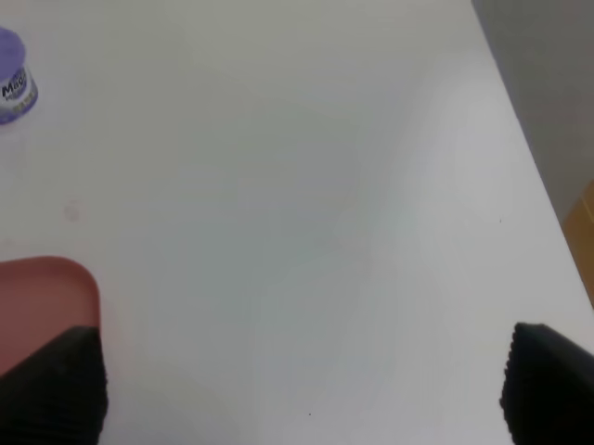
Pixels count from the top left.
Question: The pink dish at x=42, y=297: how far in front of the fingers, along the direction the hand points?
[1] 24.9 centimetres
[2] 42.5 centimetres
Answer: 1

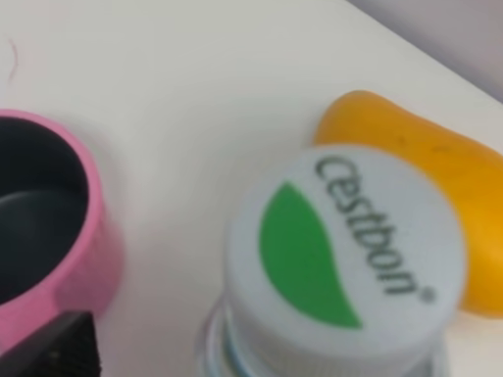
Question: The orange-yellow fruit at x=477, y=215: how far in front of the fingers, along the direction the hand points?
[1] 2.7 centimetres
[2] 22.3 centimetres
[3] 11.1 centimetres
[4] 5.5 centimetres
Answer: 3

